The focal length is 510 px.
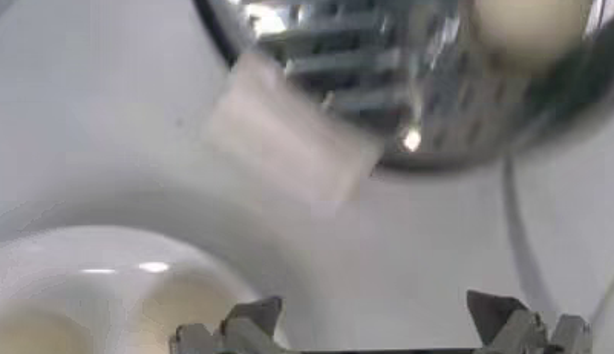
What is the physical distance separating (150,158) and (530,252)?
35.9 cm

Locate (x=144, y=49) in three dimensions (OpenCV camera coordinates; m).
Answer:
(-0.134, -0.106, 0.447)

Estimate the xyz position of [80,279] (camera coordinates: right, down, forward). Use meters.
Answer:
(-0.177, 0.081, 0.420)

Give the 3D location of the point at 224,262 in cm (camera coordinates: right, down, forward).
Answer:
(-6.9, 7.3, 44.0)

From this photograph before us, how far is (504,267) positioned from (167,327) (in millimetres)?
308

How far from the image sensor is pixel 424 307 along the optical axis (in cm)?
45.7

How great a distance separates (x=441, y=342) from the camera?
0.456m

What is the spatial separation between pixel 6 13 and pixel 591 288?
1.894 feet

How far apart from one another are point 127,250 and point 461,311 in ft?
0.975

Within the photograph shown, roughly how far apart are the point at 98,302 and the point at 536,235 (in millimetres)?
396

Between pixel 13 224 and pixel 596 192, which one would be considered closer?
pixel 13 224

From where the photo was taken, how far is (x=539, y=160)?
0.481 m

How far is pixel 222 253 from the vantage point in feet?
1.447

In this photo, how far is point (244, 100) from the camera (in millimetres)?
258

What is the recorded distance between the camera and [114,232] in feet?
1.363

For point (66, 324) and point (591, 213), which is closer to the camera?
point (66, 324)

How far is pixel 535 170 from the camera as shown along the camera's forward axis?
1.573ft

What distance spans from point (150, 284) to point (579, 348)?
0.349 metres

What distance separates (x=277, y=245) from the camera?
17.60 inches

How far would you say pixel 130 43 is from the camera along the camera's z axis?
1.462 feet
